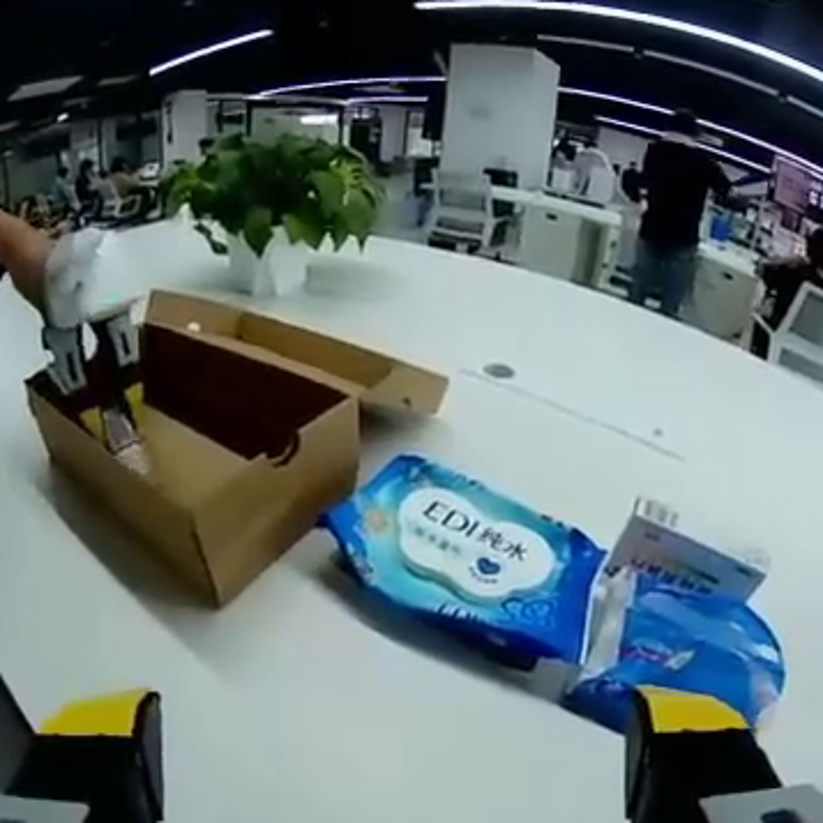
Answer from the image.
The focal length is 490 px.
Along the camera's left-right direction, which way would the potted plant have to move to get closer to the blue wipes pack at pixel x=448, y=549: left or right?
right
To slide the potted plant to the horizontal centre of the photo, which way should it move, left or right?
right
